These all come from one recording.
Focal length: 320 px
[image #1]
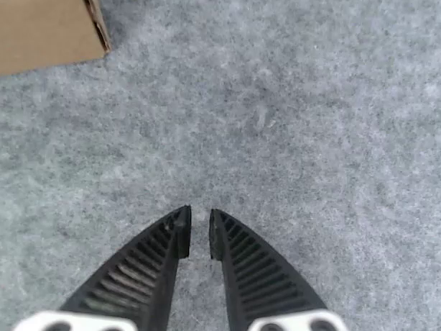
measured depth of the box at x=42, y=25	15.3 centimetres
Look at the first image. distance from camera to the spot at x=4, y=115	18.9 centimetres
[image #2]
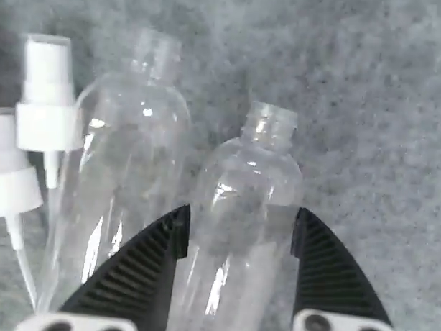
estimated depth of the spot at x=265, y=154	14.4 centimetres
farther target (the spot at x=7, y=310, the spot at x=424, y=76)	The spot at x=7, y=310
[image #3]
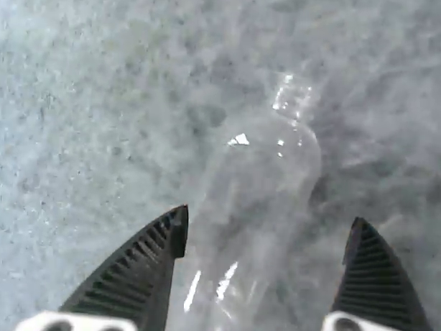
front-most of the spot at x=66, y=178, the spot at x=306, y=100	The spot at x=306, y=100
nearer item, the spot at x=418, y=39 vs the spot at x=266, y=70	The spot at x=418, y=39
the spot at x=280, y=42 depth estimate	15.7 centimetres
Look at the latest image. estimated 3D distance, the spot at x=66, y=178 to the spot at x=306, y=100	16.0 centimetres
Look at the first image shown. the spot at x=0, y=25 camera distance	14.4 centimetres
